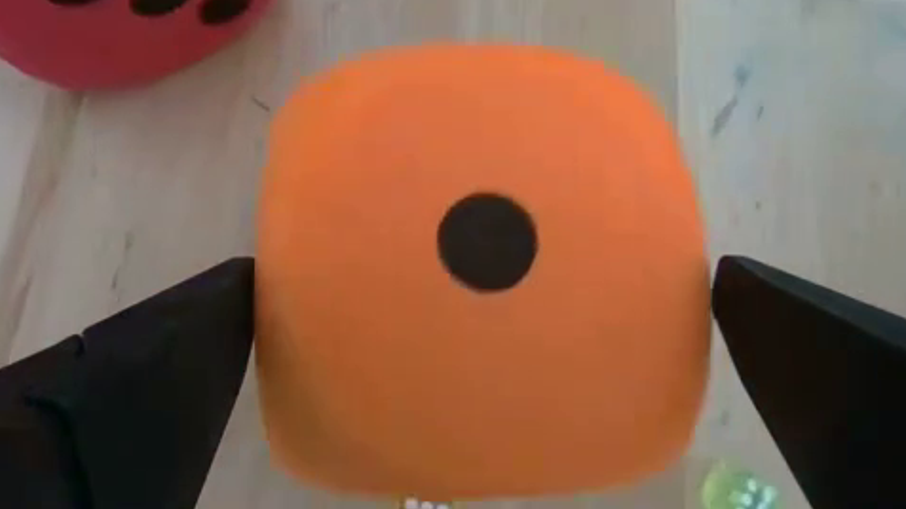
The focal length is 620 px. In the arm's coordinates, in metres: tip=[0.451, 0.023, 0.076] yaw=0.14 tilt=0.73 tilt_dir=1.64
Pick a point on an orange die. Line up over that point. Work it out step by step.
Orange die: at (477, 270)
Spot straight below the gripper: (485, 286)
Gap right in the image ≈ -0.003 m
Gap up in the image ≈ -0.001 m
Image right, in the arm's axes = (cos(yaw), sin(yaw)) = (cos(0.14), sin(0.14)) = (0.990, 0.140)
Image up, in the arm's axes = (-sin(yaw), cos(yaw)) = (-0.140, 0.990)
Move = gap right × image right + gap up × image up = -0.003 × (0.990, 0.140) + (-0.001) × (-0.140, 0.990) = (-0.003, -0.001) m
Goal = tip + move = (0.451, 0.023) + (-0.003, -0.001) = (0.448, 0.022) m
Distance to move = √((-0.003)² + (-0.001)²) = 0.003 m
Lined up to begin with (within 0.02 m)? 0.003 < 0.02, so yes
